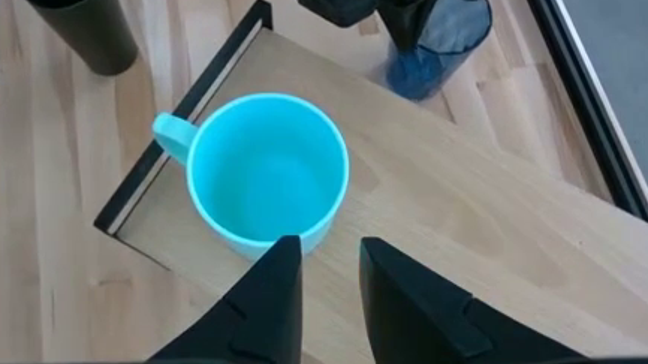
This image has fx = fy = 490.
- Does the mug at [267, 176] lie left or right of the jaws?
- left
- How far should the end effector advance along its axis to be level with the mug at [267, 176]? A rough figure will do.
- 219 millimetres
